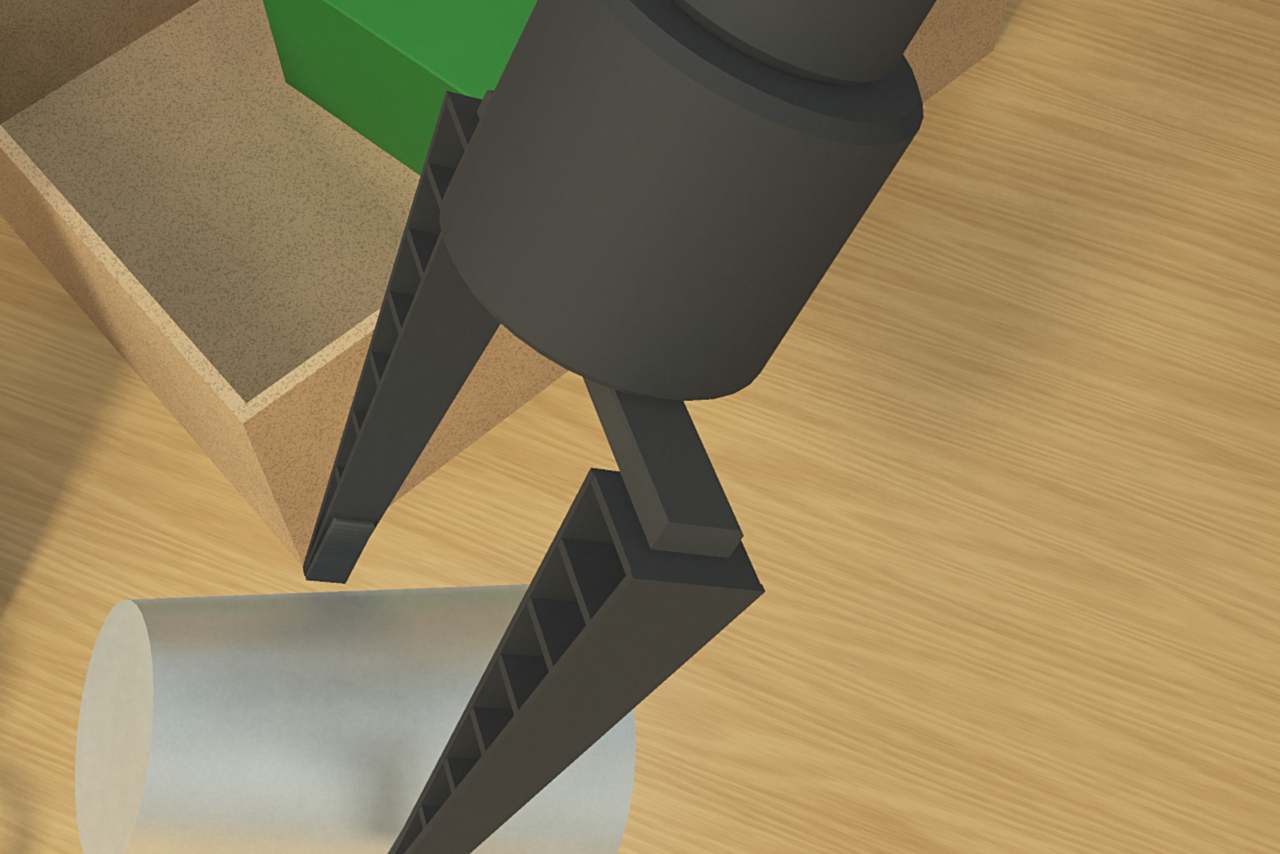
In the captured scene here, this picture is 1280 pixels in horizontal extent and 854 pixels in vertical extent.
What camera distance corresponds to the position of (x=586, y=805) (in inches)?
14.20

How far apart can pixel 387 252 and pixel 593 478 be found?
0.484 meters

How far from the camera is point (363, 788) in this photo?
13.45 inches

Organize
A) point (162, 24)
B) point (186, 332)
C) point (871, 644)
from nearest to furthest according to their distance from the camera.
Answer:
point (871, 644) → point (186, 332) → point (162, 24)

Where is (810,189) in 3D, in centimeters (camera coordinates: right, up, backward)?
(2.5, 3.5, -25.9)

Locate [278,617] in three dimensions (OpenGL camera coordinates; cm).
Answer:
(-7.1, -3.8, -35.1)

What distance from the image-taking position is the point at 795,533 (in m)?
0.683

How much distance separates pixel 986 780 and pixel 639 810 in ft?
0.411

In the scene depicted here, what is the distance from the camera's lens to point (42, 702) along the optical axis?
652mm

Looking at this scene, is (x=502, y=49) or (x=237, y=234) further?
(x=237, y=234)

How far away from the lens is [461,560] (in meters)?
0.678

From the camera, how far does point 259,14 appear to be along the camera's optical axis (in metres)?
0.798

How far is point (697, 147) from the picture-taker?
252 millimetres

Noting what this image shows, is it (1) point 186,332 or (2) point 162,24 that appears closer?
(1) point 186,332

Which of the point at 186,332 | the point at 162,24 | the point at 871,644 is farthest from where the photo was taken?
the point at 162,24

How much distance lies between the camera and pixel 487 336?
35.7cm

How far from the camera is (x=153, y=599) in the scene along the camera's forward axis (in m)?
0.351

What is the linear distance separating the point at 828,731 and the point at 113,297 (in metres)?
0.300

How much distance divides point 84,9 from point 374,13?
0.493 ft

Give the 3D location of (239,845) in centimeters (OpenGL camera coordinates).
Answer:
(-7.6, -7.9, -33.7)

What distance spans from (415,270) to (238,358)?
0.375 metres

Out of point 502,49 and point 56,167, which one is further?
point 56,167

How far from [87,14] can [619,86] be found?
57.4 cm
